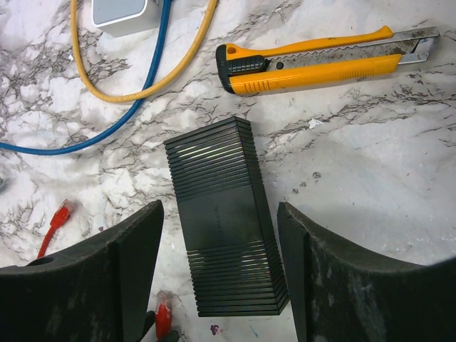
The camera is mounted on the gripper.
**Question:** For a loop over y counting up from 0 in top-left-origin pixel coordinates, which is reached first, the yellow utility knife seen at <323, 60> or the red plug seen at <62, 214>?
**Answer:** The yellow utility knife.

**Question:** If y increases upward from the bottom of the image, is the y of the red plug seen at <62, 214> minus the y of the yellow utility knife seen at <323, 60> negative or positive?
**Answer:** Negative.

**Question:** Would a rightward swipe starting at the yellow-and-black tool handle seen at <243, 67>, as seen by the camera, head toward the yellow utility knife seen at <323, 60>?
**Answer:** Yes.

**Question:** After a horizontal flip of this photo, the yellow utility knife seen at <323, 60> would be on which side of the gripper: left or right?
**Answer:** Left.

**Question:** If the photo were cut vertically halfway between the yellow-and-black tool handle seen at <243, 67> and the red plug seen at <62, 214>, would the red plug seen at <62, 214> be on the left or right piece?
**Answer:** Left.

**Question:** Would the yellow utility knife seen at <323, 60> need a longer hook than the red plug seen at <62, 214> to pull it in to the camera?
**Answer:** No.

